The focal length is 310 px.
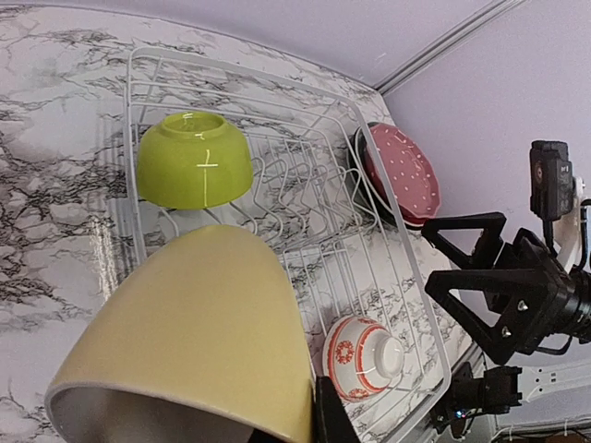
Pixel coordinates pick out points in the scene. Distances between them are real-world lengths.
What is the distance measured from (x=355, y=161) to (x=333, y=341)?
0.985ft

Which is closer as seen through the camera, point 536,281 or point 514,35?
point 536,281

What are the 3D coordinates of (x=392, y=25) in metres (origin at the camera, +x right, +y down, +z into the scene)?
(0.206, -0.456, 0.581)

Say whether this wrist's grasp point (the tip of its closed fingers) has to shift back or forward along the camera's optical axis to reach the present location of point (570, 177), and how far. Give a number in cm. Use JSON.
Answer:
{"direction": "forward", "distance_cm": 6.1}

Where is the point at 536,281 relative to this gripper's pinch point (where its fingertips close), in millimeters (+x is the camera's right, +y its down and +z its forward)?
(136, -21, 52)

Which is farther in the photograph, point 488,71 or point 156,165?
point 488,71

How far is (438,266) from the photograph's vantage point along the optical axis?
64.1cm

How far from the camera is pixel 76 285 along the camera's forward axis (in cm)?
22.4

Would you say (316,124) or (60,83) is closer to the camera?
(60,83)

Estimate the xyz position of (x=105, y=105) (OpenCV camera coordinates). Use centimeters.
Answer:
(-22.7, -14.2, 29.5)

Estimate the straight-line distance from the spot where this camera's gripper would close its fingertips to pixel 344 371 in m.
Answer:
0.250

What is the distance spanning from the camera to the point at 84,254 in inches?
9.37

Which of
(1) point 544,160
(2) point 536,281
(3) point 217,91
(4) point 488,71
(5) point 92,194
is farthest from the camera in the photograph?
(4) point 488,71

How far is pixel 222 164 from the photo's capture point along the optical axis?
238 millimetres

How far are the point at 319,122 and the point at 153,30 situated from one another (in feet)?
1.070

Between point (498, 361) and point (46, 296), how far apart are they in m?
0.353

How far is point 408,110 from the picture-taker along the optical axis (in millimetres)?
781

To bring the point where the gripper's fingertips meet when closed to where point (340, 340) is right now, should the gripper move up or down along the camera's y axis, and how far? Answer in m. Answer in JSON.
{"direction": "down", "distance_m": 0.074}

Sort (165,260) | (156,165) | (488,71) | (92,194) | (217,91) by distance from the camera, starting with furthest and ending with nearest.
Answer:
(488,71) > (217,91) > (92,194) > (156,165) > (165,260)

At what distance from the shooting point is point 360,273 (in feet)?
1.525

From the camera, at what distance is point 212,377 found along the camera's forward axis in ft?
0.191

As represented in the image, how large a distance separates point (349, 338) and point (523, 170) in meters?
0.567

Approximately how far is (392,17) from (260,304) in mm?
706

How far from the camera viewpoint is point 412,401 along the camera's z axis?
1.436 ft

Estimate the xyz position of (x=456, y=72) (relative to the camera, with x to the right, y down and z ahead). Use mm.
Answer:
(397, -397, 663)

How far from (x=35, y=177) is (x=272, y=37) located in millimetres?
499

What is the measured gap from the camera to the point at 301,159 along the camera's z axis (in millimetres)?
475
